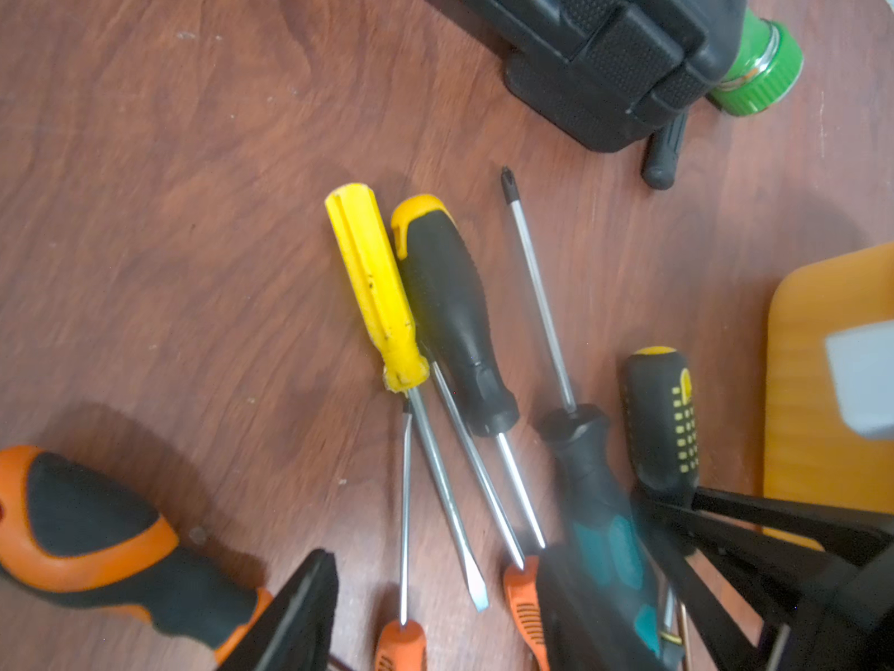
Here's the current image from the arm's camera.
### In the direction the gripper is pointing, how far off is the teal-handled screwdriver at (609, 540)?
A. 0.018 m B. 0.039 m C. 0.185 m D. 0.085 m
B.

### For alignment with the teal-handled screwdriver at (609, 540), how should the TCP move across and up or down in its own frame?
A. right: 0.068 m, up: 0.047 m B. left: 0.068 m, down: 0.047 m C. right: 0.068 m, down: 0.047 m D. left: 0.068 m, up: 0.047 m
C.

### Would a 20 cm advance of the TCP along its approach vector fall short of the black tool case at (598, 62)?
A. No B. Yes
A.

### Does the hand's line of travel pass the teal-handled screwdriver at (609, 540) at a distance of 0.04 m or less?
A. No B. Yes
A.

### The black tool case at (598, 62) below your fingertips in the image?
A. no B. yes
A.

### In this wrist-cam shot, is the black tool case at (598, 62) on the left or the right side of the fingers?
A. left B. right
B.

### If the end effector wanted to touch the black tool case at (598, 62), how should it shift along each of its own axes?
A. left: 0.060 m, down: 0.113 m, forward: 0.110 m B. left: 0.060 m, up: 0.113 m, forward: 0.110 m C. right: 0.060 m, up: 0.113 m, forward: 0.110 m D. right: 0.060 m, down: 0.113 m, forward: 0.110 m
C.

